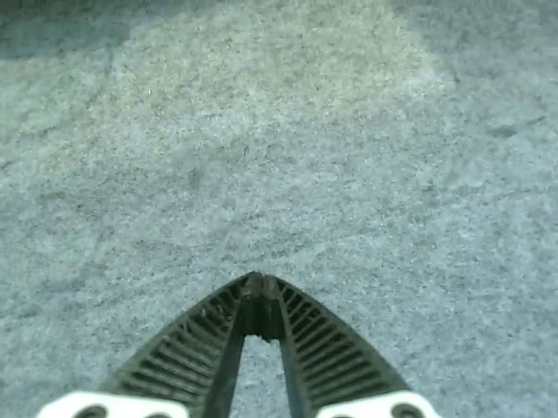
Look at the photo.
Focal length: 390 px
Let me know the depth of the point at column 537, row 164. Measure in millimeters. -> 198 mm
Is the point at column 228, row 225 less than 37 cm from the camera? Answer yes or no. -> yes
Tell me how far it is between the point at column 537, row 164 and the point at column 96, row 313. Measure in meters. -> 0.222 m
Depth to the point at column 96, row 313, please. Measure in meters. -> 0.176 m
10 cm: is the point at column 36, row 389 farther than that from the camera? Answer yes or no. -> yes
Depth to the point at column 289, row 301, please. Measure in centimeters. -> 11.0 cm
